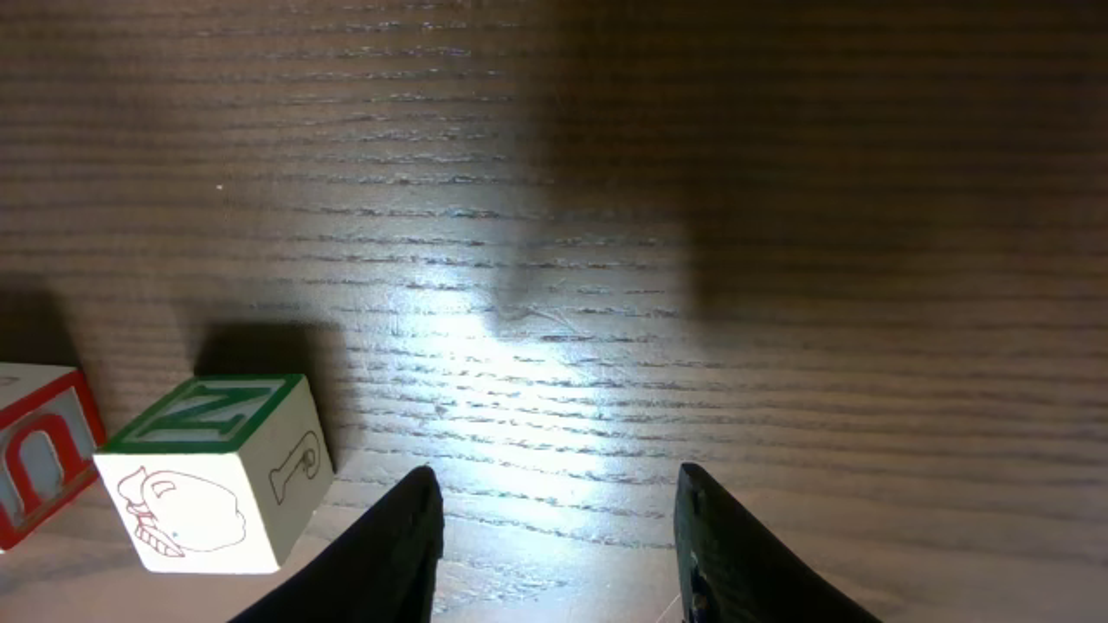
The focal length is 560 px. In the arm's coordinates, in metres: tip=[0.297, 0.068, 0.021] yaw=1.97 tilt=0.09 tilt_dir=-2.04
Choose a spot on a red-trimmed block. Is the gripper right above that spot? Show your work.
Red-trimmed block: pixel (52, 430)
Spot straight below the gripper: (557, 415)
Gap right in the picture ≈ -0.112 m
Gap up in the picture ≈ -0.004 m
Picture right, in the arm's axes = (cos(yaw), sin(yaw)) = (cos(1.97), sin(1.97)) = (-0.389, 0.921)
Picture up, in the arm's axes = (-sin(yaw), cos(yaw)) = (-0.921, -0.389)
Move = gap right × picture right + gap up × picture up = -0.112 × (-0.389, 0.921) + (-0.004) × (-0.921, -0.389) = (0.047, -0.102) m
Target = tip + move = (0.297, 0.068) + (0.047, -0.102) = (0.344, -0.034) m
Distance to move = √(0.047² + (-0.102)²) = 0.112 m
Lined up (within 0.02 m)? 0.112 ≥ 0.02, so no
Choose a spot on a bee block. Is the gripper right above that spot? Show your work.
Bee block: pixel (217, 475)
Spot straight below the gripper: (557, 415)
Gap right in the picture ≈ -0.062 m
Gap up in the picture ≈ 0.000 m
Picture right, in the arm's axes = (cos(yaw), sin(yaw)) = (cos(1.97), sin(1.97)) = (-0.389, 0.921)
Picture up, in the arm's axes = (-sin(yaw), cos(yaw)) = (-0.921, -0.389)
Move = gap right × picture right + gap up × picture up = -0.062 × (-0.389, 0.921) + 0.000 × (-0.921, -0.389) = (0.024, -0.057) m
Target = tip + move = (0.297, 0.068) + (0.024, -0.057) = (0.321, 0.011) m
Distance to move = √(0.024² + (-0.057)²) = 0.062 m
Lined up (within 0.02 m)? 0.062 ≥ 0.02, so no
